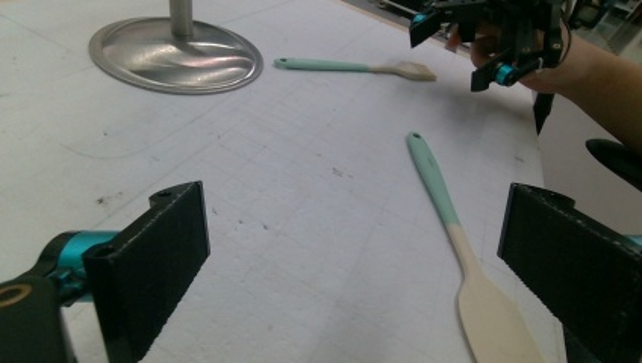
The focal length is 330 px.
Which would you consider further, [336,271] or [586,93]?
[586,93]

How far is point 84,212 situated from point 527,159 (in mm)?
370

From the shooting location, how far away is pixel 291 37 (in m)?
0.397

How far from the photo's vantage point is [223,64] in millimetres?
305

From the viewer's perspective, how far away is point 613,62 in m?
0.344

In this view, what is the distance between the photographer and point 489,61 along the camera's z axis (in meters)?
0.287

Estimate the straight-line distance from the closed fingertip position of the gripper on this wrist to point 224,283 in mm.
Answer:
88

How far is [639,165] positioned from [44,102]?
575 millimetres

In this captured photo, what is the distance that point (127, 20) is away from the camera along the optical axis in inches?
12.55

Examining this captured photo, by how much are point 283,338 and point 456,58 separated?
484 mm

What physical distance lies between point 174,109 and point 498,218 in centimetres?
26.1

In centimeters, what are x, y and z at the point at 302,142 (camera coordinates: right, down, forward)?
(-1.5, -3.0, 25.8)

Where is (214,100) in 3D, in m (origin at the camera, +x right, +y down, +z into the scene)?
(-0.088, -0.067, 0.269)

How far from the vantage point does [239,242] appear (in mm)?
181

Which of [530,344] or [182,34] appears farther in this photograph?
[182,34]

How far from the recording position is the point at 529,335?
0.185m

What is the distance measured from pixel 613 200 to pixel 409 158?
1788 millimetres

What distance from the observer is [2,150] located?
0.610 ft

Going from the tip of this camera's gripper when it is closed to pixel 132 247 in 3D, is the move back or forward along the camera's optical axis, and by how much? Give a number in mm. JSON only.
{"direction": "back", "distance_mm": 51}

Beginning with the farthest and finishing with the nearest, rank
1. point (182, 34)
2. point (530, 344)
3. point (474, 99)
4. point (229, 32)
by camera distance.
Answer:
point (474, 99) > point (229, 32) > point (182, 34) > point (530, 344)

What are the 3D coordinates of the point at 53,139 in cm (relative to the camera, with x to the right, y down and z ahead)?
(-16.4, -2.6, 20.0)

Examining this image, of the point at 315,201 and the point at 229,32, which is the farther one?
the point at 229,32

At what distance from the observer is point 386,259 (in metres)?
0.198

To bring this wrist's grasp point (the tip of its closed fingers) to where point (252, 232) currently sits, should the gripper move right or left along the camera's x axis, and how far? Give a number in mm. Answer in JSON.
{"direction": "left", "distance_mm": 49}

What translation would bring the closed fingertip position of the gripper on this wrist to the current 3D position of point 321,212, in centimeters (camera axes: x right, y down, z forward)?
(-0.9, 1.3, 9.9)

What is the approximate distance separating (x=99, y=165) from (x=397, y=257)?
18.8 cm

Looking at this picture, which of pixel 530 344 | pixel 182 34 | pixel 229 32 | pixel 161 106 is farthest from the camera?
pixel 229 32
